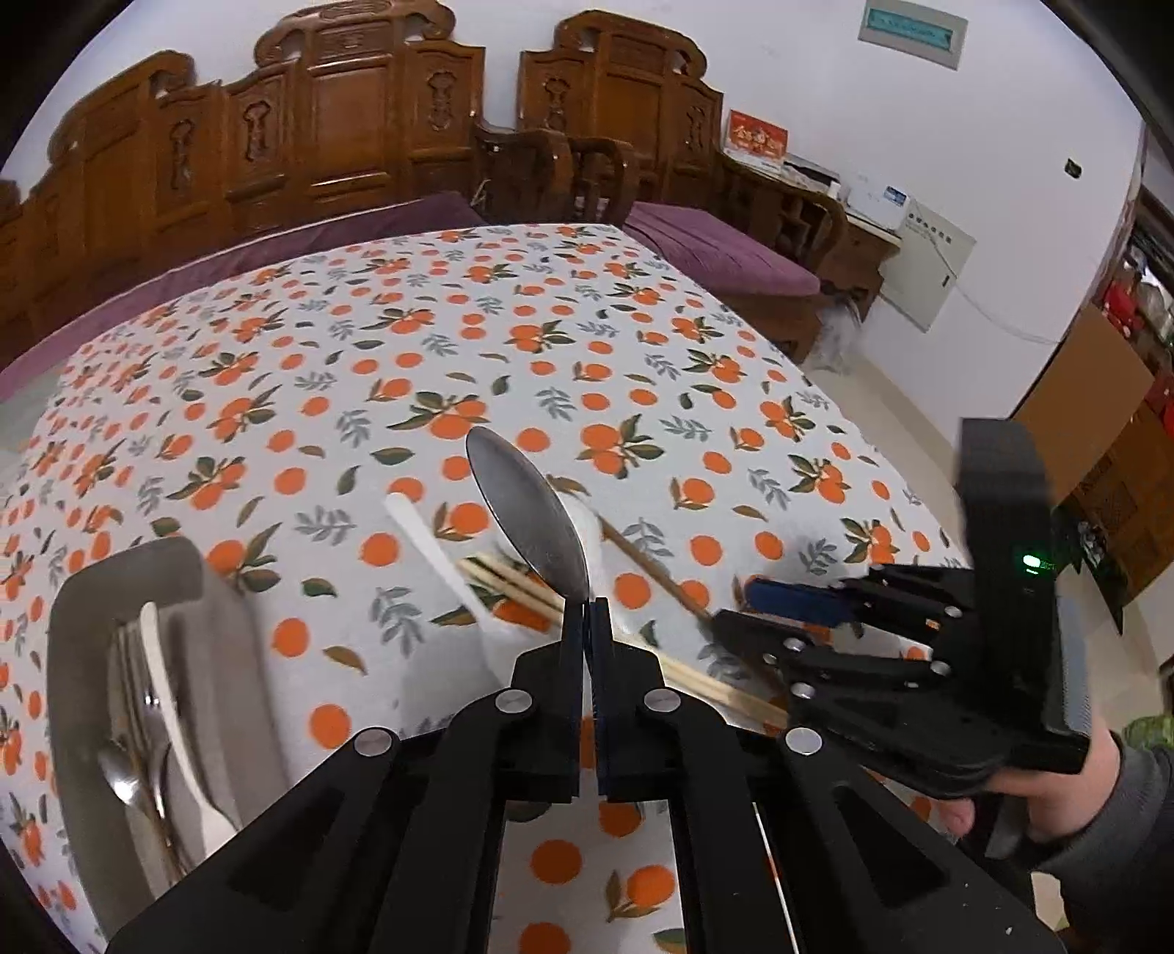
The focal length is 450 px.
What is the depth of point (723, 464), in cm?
30.3
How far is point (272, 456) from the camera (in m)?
0.242
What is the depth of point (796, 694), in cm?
13.6
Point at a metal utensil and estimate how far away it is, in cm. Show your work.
Pixel: (527, 508)
Opposite edges: (502, 530), (558, 496)
Apparent span = √((558 − 502)² + (530 − 496)²) = 66 px
Actual span ≈ 1.8 cm
Distance = focal length × actual span ÷ apparent span = 450 × 1.8 ÷ 66 = 12.3 cm
